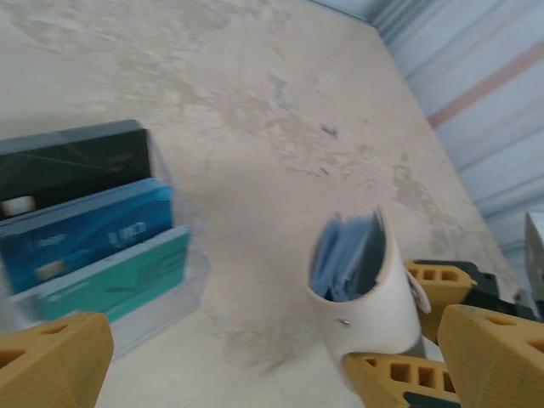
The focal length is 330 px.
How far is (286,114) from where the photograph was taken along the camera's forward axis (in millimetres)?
409

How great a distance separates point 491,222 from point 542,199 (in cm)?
9.2

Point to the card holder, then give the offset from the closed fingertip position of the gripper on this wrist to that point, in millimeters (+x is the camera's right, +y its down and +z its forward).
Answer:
(374, 297), offset (44, 6, 46)

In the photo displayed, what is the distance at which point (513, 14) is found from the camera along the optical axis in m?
0.590

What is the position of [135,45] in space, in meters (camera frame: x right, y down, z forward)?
(-0.131, -0.154, 0.324)

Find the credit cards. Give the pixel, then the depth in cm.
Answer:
(85, 229), 17.8 cm

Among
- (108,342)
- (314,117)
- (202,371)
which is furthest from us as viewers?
(314,117)

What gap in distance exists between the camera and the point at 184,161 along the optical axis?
0.298 m

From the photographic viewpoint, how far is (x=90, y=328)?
0.086 meters

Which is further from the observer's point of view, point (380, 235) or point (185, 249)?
point (185, 249)

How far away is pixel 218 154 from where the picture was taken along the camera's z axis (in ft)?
1.061

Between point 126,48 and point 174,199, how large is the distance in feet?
0.529

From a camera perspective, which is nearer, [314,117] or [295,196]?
[295,196]

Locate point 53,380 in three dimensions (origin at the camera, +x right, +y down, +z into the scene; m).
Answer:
(-0.047, 0.039, 0.072)

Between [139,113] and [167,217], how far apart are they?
128 millimetres

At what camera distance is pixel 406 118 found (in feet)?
1.977

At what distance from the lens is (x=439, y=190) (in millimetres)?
551

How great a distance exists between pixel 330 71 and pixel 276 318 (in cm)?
39.6

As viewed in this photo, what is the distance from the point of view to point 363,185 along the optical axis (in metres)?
0.435
